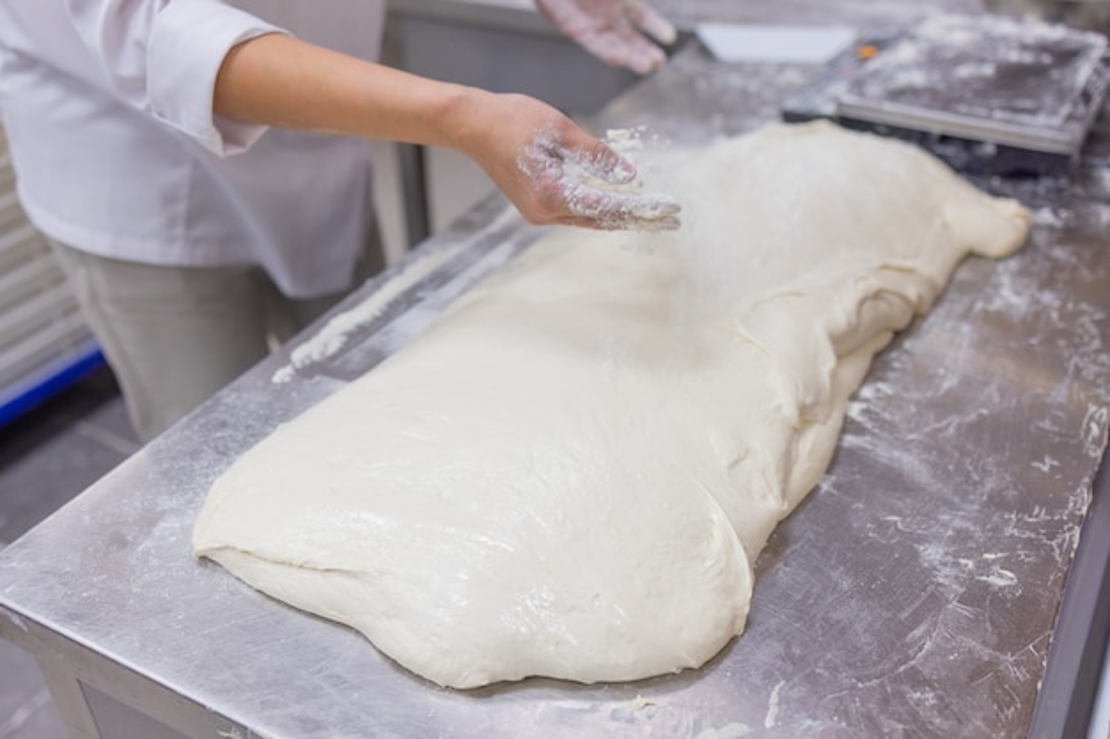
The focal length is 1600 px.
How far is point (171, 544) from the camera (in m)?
1.305
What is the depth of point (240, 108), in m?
1.369
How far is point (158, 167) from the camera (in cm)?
161.4
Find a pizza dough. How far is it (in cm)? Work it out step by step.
Location: (605, 422)
Edges: (300, 606), (967, 188)
Apparent span = √((967 - 300)² + (606 - 188)²) = 787 px
Real span ≈ 65.0 cm
Depth = focal length · real span / apparent span = 1600 · 65.0 / 787 = 132.1 cm
